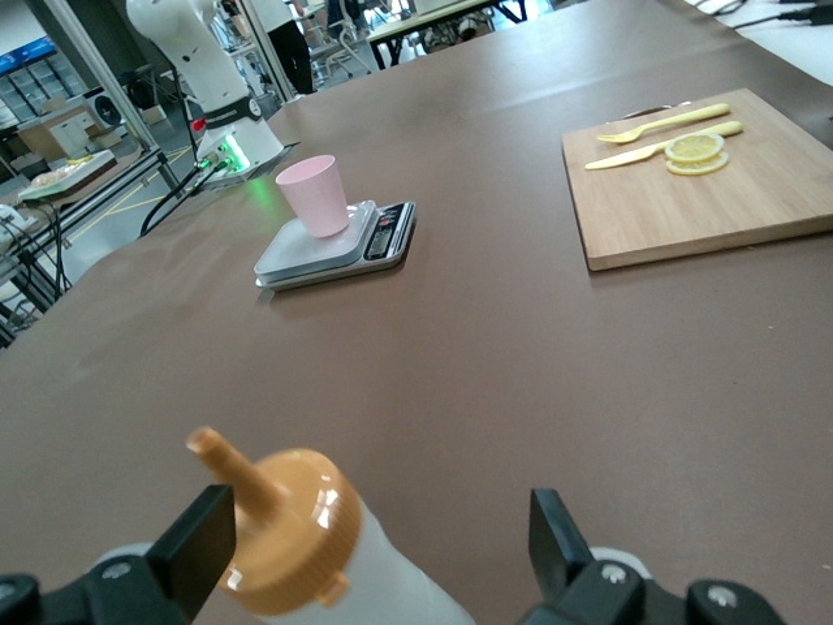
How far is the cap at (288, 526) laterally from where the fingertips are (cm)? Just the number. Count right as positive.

-3.0

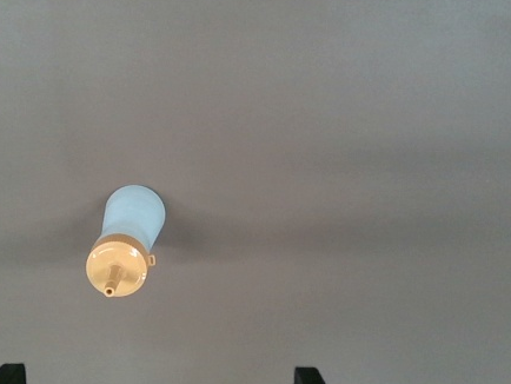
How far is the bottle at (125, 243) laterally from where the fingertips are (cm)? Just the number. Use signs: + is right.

-4.5

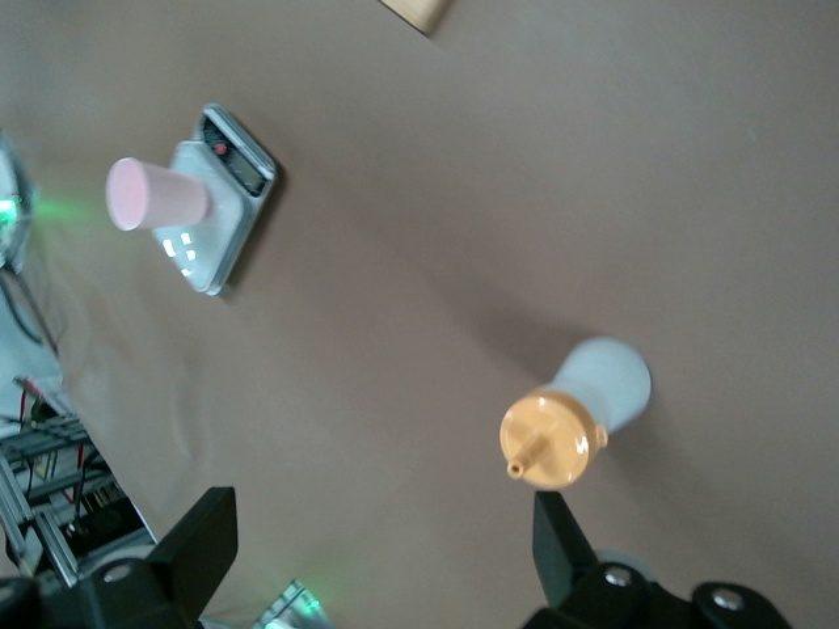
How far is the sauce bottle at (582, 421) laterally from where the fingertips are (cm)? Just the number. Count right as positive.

10.1

